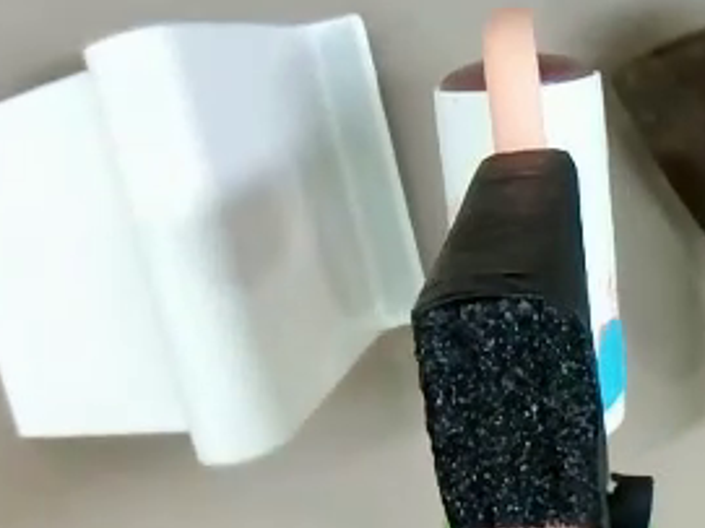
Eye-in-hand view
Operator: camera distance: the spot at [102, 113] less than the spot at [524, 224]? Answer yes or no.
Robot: no
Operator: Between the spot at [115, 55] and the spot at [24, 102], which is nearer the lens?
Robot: the spot at [115, 55]
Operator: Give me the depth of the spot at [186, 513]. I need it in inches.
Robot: ~12.6 in
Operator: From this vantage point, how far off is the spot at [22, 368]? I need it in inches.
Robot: ~11.3 in
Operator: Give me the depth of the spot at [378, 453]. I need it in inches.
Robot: ~13.4 in
